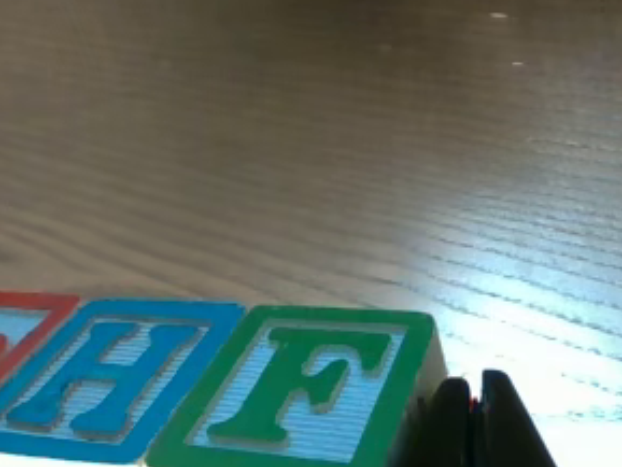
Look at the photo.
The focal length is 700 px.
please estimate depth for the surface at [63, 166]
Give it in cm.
34.3

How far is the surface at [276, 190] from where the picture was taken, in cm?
28.6

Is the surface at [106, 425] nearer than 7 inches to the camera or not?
yes

